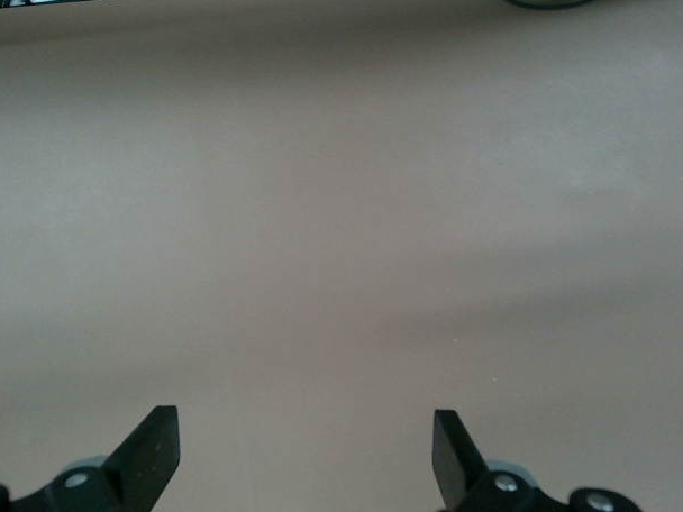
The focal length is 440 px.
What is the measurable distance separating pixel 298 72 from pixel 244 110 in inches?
3.24

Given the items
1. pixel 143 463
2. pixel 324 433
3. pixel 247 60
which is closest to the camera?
pixel 143 463

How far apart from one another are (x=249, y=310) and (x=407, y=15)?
42.4 cm

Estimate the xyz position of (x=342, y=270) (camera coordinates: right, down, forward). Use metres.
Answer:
(0.001, 0.018, 0.571)

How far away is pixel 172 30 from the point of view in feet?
1.732

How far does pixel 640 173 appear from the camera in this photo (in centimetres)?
58.0

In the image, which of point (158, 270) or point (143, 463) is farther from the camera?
point (158, 270)

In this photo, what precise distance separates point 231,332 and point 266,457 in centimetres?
18.2

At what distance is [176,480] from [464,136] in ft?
1.977

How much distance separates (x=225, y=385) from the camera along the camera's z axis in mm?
579

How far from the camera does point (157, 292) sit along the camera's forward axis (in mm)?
561

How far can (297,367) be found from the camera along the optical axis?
0.582 meters

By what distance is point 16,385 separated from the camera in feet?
1.847

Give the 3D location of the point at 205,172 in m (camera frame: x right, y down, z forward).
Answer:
(-0.172, -0.106, 0.548)

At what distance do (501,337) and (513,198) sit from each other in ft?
0.620

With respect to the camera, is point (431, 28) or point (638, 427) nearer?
point (431, 28)

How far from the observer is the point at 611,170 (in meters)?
0.577

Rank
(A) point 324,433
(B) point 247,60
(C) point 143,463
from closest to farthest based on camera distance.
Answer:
1. (C) point 143,463
2. (B) point 247,60
3. (A) point 324,433

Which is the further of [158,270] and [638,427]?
[638,427]

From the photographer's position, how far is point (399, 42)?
544 mm

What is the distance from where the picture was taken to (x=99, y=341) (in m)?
0.564

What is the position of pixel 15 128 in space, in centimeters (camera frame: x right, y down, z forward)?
(-40.3, -15.7, 53.0)

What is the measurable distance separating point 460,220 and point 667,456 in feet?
1.531
